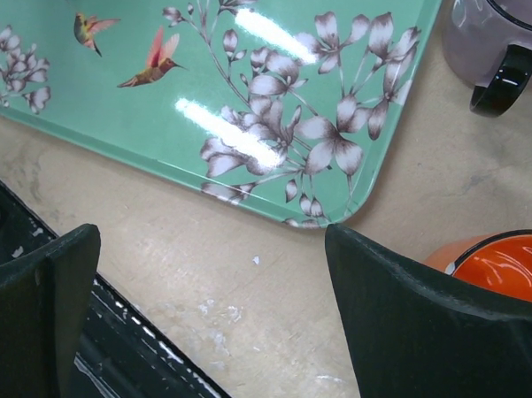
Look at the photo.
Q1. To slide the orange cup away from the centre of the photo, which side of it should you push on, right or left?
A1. left

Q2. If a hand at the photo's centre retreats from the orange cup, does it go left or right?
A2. left

